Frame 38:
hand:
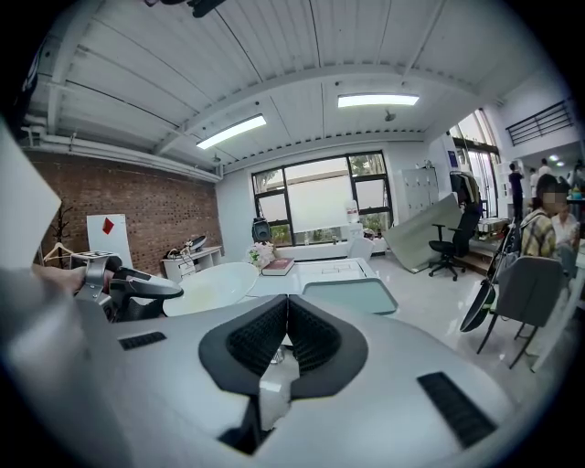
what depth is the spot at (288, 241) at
12.3 feet.
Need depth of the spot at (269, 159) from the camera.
Depth: 10.8 feet.
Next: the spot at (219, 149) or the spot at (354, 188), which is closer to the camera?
The spot at (219, 149) is nearer.
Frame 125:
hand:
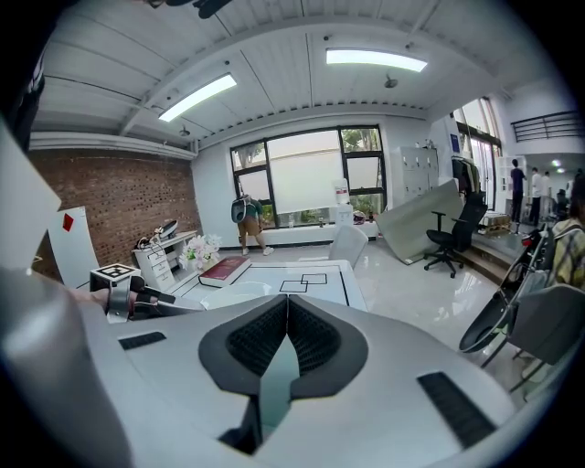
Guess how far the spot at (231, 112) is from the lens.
Approximately 6.7 feet.
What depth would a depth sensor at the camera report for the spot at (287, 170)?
9.9 feet, roughly.
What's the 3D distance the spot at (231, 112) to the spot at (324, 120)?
Somewhere around 6.2 feet.
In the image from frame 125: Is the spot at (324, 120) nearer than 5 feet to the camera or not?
nope
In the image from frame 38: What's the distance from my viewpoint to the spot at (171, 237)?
That's 7.8 feet.
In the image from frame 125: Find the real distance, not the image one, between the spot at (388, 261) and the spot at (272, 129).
It comes to 11.2 feet.
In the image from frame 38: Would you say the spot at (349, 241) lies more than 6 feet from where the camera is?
yep
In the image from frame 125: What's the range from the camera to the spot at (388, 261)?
Depth: 6.2 feet.
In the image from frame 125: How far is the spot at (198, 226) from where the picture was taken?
11.0 feet.
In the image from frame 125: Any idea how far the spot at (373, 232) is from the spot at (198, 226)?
My estimate is 14.1 feet.
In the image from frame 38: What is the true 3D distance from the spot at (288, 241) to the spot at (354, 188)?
roughly 7.3 feet
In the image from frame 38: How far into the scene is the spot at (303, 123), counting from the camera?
Looks like 7.5 feet.
